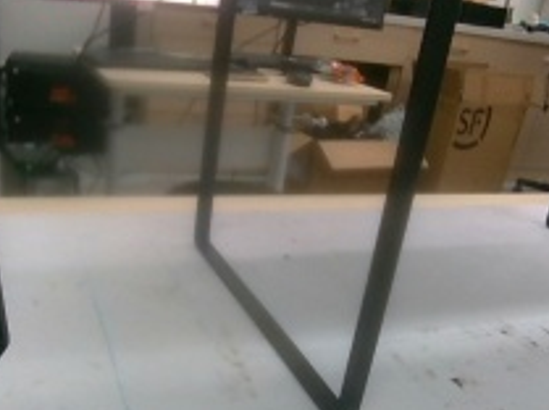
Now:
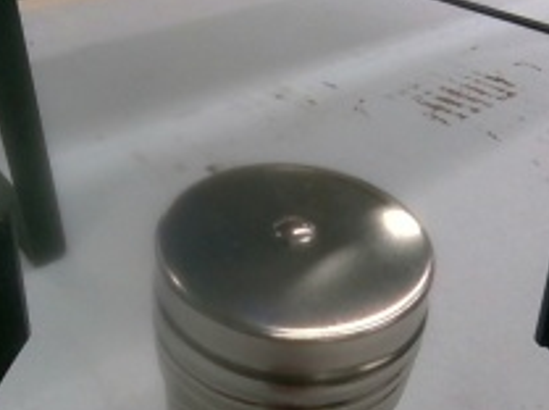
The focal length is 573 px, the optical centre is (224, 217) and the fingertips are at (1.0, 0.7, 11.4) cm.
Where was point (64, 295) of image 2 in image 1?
out of view
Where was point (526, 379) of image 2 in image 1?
out of view
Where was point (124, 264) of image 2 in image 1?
out of view
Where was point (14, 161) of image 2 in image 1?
[356, 346]
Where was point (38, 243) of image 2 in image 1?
[336, 406]
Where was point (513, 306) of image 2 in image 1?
out of view
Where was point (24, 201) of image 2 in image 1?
[350, 374]
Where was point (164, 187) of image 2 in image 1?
[420, 387]
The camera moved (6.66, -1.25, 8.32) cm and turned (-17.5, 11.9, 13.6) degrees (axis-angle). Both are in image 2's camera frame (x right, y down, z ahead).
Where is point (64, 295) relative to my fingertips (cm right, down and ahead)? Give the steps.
Same point in image 1: out of view, so can't triangulate
Depth ≈ 18.0 cm
Right of the camera = (x - centre x) · depth / focal length = (64 - 224) · 18.0 / 573 = -5.0 cm
Down from the camera = (y - centre y) · depth / focal length = (295 - 217) · 18.0 / 573 = 2.5 cm
Offset = (right, down, depth) - fingertips = (-5.0, 2.5, 18.0) - (1.0, 0.7, 11.4) = (-6.0, 1.8, 6.6) cm
Between the fingers? no
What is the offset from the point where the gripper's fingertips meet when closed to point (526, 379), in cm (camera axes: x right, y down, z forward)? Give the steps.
Same point in image 1: out of view, so can't triangulate
Depth ≈ 15.7 cm
Right of the camera = (x - centre x) · depth / focal length = (526 - 224) · 15.7 / 573 = 8.3 cm
Down from the camera = (y - centre y) · depth / focal length = (379 - 217) · 15.7 / 573 = 4.4 cm
Offset = (right, down, depth) - fingertips = (8.3, 4.4, 15.7) - (1.0, 0.7, 11.4) = (7.3, 3.7, 4.3) cm
Between the fingers? no
